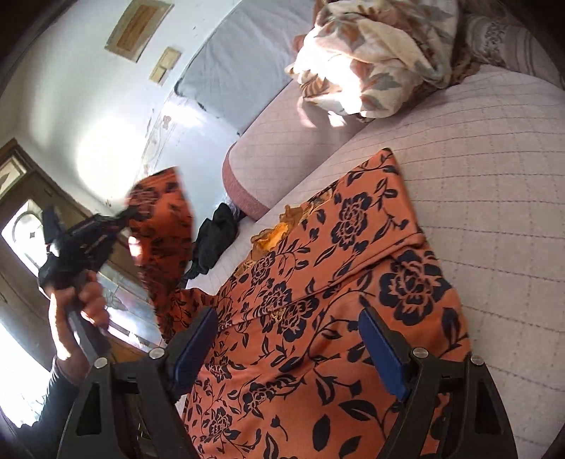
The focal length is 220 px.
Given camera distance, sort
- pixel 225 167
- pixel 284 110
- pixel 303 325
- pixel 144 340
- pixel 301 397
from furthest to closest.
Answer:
1. pixel 144 340
2. pixel 225 167
3. pixel 284 110
4. pixel 303 325
5. pixel 301 397

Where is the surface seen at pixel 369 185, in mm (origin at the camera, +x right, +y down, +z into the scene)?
(106, -78, 257)

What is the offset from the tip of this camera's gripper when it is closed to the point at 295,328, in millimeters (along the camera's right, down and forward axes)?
(9, 56, 109)

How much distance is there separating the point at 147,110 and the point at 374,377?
3.699 ft

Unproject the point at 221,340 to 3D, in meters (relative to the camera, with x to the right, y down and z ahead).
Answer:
(-0.117, 0.167, 0.356)

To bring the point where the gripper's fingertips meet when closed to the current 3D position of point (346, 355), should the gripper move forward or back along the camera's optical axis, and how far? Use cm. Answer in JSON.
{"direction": "forward", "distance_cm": 2.8}

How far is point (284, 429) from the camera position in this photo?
0.474 ft

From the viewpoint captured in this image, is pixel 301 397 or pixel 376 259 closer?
pixel 301 397

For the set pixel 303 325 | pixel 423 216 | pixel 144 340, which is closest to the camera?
pixel 423 216

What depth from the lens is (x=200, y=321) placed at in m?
0.093

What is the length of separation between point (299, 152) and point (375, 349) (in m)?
0.540

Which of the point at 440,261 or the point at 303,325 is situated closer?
the point at 440,261

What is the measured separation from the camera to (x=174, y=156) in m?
0.851

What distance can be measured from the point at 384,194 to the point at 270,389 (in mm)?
252

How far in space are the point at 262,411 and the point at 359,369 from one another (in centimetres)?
11.1

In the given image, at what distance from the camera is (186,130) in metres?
0.758

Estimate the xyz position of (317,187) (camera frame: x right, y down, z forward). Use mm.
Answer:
(65, -124, 440)

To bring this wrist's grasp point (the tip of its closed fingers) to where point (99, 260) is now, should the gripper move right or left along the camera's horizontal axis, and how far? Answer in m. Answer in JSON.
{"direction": "left", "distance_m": 0.251}

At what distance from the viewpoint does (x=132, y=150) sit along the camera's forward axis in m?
0.822

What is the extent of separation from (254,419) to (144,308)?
1.210 m

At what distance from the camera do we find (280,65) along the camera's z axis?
1.597 ft

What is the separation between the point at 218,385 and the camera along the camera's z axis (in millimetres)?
285

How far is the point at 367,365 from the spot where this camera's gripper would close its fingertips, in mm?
78

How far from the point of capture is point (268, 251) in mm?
420

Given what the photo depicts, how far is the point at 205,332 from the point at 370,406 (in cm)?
12.4

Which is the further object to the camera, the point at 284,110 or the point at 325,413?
the point at 284,110

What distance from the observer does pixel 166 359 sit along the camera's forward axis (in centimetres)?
6.7
